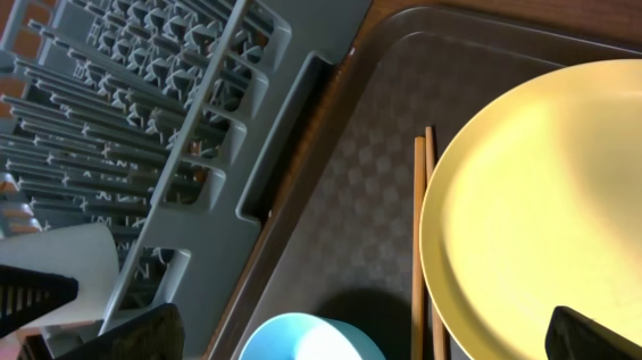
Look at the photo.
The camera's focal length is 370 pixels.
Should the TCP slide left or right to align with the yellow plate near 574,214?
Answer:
Right
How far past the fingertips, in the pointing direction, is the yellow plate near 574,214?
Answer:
11.6 centimeters
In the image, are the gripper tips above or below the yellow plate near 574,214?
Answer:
Below
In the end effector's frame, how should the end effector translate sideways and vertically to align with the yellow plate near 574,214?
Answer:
Right 12.1 centimeters and down 2.1 centimeters
